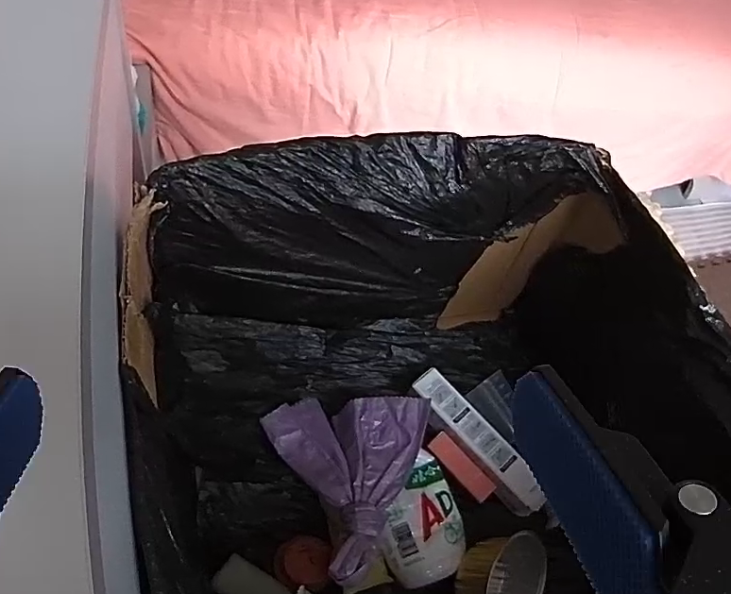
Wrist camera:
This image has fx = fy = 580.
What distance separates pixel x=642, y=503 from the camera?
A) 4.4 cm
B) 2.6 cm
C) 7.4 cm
C) 7.4 cm
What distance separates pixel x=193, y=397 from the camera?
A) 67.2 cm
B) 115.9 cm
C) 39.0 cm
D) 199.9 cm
C) 39.0 cm
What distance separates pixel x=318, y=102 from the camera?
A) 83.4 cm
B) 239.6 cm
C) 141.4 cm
A) 83.4 cm
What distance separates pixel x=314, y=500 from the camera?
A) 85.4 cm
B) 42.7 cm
B) 42.7 cm
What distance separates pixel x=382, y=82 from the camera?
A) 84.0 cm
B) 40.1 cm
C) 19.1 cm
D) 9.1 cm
A) 84.0 cm
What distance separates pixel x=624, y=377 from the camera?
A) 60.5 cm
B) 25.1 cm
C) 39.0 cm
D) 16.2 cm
C) 39.0 cm
